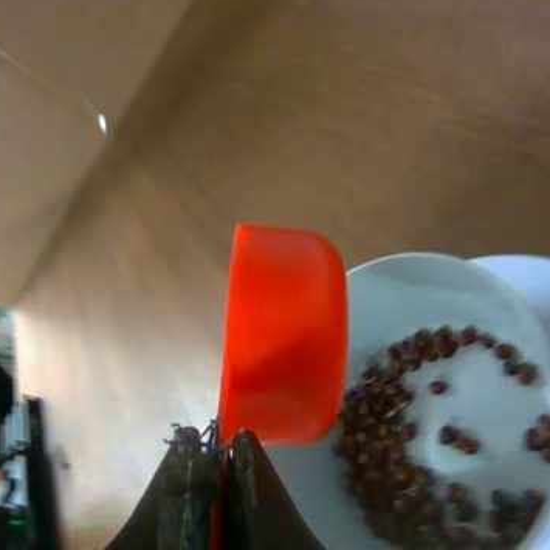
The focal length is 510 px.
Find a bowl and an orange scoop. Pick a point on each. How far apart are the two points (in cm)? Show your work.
Bowl: pixel (412, 292), depth ≈ 20.5 cm
Orange scoop: pixel (285, 304), depth ≈ 11.0 cm
Offset in the image plane ≈ 6.3 cm
Depth offset = 20.5 - 11.0 = 9.5 cm
Distance = √(offset in the image plane² + depth offset²) = √(6.3² + 9.5²) = 11.4 cm
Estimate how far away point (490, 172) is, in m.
0.275
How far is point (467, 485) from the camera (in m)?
0.183
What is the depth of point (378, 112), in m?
0.367
